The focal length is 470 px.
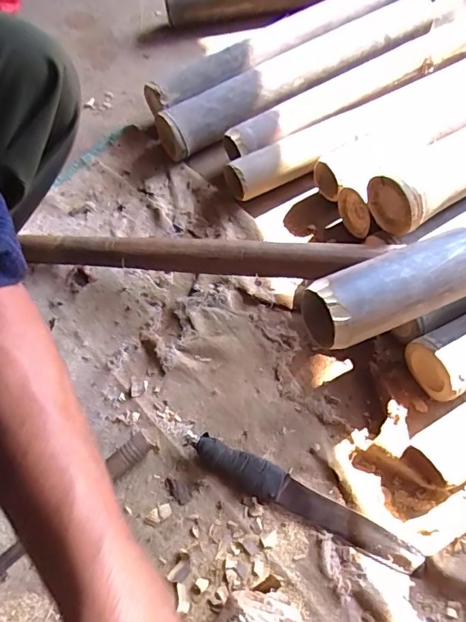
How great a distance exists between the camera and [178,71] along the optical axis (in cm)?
78.6

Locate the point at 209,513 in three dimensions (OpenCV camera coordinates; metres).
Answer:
(-0.026, 0.220, 0.506)

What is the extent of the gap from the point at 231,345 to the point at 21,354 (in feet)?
1.169

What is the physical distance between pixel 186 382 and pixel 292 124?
445mm

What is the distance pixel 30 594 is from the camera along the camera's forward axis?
474 millimetres

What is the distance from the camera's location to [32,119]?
372mm

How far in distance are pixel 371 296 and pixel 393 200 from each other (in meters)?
0.189

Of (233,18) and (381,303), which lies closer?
(381,303)

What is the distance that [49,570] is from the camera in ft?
0.685

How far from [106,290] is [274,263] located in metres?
0.242

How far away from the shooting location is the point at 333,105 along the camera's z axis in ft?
2.372

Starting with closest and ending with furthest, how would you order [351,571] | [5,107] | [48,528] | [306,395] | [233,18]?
[48,528] → [5,107] → [351,571] → [306,395] → [233,18]

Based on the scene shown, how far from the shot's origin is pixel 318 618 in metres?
0.453

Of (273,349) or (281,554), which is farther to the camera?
(273,349)

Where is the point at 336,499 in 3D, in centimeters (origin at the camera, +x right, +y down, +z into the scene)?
(11.1, 20.3, 50.2)

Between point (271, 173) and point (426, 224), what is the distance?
22.6cm

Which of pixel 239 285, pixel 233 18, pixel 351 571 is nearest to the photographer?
pixel 351 571

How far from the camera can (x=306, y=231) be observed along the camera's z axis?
68.7 centimetres

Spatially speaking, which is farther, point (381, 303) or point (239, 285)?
point (239, 285)

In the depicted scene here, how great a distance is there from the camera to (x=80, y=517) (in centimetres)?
21.0

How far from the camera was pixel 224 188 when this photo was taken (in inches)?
28.20

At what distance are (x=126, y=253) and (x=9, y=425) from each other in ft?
1.328

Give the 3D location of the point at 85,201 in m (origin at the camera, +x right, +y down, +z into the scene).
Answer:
(-0.230, -0.170, 0.724)
